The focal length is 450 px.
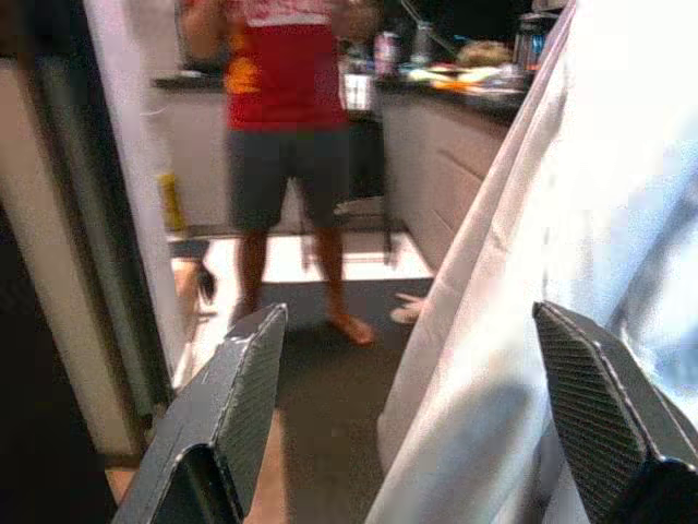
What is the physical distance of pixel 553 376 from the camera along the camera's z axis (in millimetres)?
100

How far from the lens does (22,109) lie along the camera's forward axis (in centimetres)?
76.0

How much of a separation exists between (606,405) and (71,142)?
99.2 centimetres

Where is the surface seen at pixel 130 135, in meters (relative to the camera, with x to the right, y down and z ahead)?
(-0.490, -0.274, 0.975)

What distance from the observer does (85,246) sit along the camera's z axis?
2.798 feet

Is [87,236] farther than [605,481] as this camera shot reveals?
Yes

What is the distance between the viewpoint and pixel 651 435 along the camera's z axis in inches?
2.68

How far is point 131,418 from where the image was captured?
100.3 centimetres

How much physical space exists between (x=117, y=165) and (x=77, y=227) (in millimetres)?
166

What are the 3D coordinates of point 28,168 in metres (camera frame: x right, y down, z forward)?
(-0.575, -0.164, 0.790)

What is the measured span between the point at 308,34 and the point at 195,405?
3.901 feet

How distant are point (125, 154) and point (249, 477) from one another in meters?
1.026

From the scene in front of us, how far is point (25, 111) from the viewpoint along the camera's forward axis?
0.761 meters

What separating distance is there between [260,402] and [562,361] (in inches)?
2.50

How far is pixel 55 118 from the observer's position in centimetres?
79.8

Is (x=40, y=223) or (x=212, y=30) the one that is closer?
(x=40, y=223)

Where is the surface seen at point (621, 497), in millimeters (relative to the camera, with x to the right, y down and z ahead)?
(43, 38, 73)

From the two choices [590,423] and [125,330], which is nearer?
[590,423]

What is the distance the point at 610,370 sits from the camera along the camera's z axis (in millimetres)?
79

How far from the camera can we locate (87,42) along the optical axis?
0.846 metres

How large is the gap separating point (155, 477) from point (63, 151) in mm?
928

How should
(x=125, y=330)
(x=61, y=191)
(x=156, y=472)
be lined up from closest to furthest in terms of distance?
(x=156, y=472) < (x=61, y=191) < (x=125, y=330)

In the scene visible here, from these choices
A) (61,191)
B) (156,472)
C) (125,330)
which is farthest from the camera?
(125,330)
